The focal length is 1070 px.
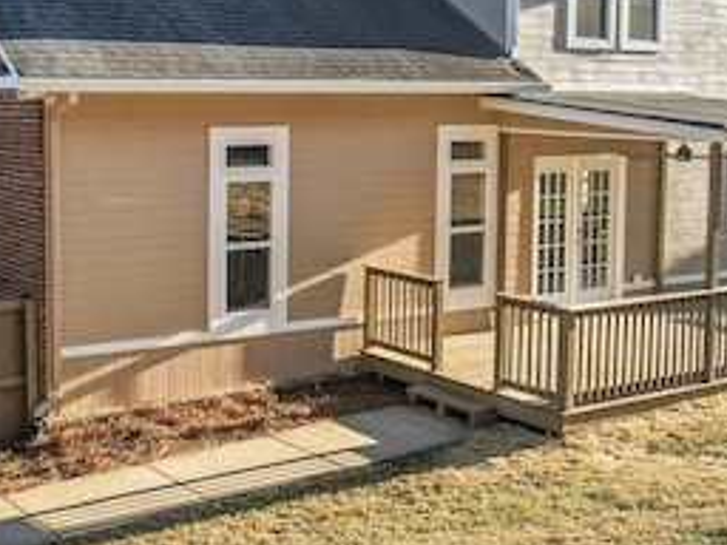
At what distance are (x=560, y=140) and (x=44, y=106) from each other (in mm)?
6839

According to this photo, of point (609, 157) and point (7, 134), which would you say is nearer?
point (7, 134)

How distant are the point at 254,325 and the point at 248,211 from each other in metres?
1.19

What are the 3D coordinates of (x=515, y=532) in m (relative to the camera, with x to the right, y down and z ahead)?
(1.00, 1.74, 7.59)

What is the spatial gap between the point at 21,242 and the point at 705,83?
10184 millimetres

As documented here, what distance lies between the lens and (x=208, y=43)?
10638mm

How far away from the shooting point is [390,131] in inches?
471

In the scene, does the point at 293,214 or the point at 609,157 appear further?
the point at 609,157

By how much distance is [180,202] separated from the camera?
10532 mm

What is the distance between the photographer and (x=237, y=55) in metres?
10.6

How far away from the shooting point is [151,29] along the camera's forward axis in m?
10.5

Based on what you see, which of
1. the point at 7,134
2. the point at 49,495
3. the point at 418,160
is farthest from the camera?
the point at 418,160

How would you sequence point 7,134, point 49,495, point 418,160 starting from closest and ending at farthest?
point 49,495, point 7,134, point 418,160

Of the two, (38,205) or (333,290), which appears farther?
(333,290)

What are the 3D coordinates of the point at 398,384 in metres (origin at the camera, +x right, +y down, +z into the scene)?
(0.35, 1.17, 11.60)

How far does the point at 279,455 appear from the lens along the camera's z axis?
9.52 metres

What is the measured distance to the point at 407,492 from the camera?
8.59 meters

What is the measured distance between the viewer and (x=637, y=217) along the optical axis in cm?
1497

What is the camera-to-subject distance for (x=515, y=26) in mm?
13434

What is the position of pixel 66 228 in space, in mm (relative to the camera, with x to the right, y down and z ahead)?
(-2783, -408, 9852)

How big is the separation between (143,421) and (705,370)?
5630 millimetres

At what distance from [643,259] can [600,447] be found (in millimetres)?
5850

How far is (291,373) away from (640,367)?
3498 millimetres
